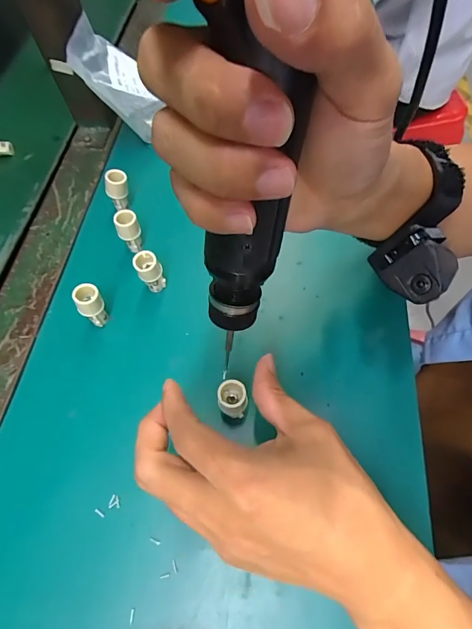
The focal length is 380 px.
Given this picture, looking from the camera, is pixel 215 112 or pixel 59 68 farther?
pixel 59 68

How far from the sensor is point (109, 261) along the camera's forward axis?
34.9cm

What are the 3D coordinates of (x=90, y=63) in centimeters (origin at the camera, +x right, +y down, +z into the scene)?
(-14.3, -24.7, 37.1)

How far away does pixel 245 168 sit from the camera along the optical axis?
118mm

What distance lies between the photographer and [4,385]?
0.295m

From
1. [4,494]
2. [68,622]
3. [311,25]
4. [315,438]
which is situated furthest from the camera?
[4,494]

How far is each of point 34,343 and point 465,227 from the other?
13.74 inches

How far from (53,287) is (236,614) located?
28.6 centimetres

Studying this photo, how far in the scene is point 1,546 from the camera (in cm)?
24.1

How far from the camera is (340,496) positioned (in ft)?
0.546

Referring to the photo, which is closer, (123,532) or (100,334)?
(123,532)

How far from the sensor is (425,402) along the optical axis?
0.350 metres

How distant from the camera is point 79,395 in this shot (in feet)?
0.959

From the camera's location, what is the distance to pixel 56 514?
0.252 meters

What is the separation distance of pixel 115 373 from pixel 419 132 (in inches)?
33.91

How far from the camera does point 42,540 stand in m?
0.244

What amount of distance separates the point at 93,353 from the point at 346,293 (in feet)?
0.695

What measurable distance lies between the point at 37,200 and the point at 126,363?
226mm

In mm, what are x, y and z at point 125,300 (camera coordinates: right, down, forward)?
(-97, -13, 331)

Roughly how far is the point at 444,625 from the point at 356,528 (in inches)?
1.96

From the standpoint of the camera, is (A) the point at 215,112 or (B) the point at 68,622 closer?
(A) the point at 215,112

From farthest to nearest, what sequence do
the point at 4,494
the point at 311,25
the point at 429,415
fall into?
the point at 429,415
the point at 4,494
the point at 311,25

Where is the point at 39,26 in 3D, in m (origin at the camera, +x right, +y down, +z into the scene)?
(-0.179, -0.263, 0.344)
